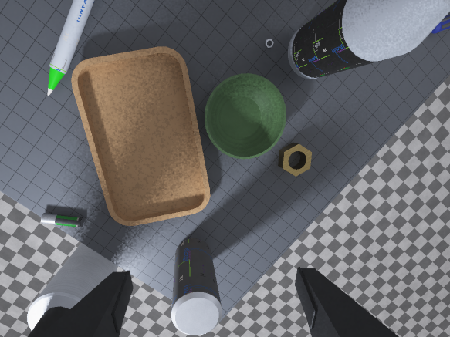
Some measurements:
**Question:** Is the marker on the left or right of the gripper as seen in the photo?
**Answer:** left

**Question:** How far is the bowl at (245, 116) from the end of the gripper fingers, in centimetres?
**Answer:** about 28.6 centimeters

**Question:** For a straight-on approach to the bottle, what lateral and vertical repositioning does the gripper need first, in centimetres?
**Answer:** right by 11.9 centimeters, then up by 9.2 centimeters

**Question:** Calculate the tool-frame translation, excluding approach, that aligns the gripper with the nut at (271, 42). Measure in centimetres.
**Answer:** right by 7.6 centimeters, then up by 8.7 centimeters

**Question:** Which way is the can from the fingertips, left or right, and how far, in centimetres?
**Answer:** left by 1.7 centimeters

